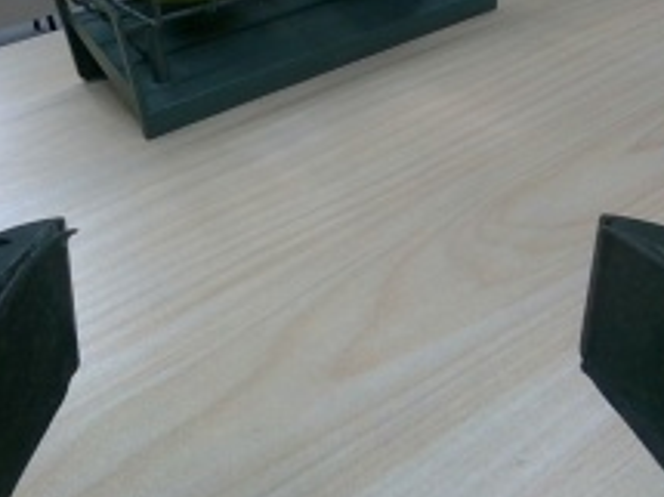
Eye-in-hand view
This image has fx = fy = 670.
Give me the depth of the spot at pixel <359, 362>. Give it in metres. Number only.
0.188
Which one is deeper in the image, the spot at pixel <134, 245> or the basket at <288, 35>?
basket at <288, 35>
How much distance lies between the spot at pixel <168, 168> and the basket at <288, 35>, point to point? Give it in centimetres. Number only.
10.8
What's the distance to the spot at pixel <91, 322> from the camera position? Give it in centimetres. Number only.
20.6
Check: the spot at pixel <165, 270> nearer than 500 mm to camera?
yes
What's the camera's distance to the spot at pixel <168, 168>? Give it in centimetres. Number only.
27.8
